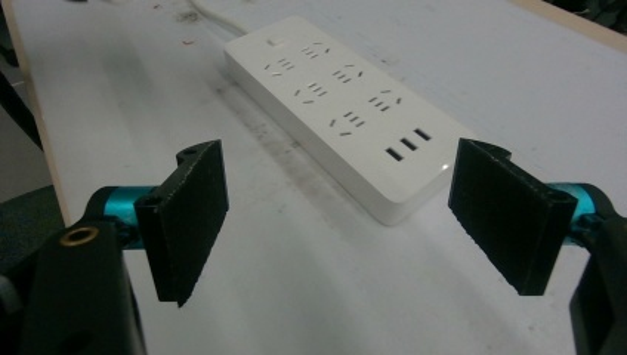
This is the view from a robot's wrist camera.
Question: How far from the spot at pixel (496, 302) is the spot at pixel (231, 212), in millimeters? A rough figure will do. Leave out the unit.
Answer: 173

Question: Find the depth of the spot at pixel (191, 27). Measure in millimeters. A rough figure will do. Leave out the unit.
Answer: 362

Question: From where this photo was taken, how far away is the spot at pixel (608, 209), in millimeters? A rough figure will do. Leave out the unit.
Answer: 78

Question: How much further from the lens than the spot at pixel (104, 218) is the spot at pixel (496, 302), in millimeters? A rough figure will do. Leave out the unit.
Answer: 103

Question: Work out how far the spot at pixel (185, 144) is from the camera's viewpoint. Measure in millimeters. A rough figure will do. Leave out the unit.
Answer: 258

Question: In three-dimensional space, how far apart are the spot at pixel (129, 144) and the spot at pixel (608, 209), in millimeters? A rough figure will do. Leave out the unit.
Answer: 288

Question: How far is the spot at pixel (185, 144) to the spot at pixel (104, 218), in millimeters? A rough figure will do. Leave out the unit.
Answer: 188

